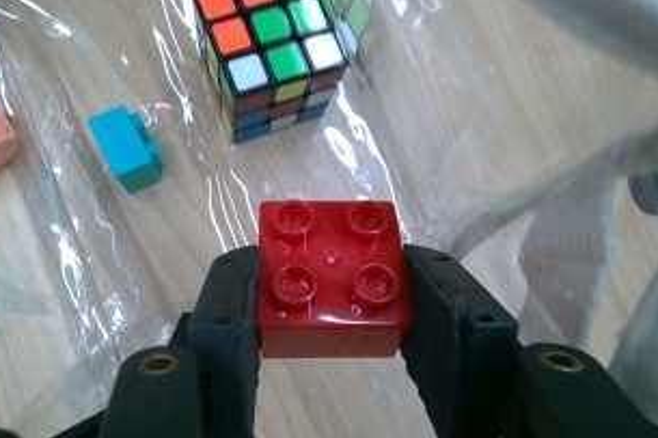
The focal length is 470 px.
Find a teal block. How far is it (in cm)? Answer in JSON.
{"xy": [117, 128], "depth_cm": 22.2}
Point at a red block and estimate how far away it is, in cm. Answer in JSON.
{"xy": [333, 305], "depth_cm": 9.6}
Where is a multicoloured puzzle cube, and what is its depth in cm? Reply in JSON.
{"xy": [277, 63], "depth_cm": 20.8}
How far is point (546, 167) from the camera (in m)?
0.28
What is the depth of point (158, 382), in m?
0.06
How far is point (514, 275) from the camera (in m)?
0.27
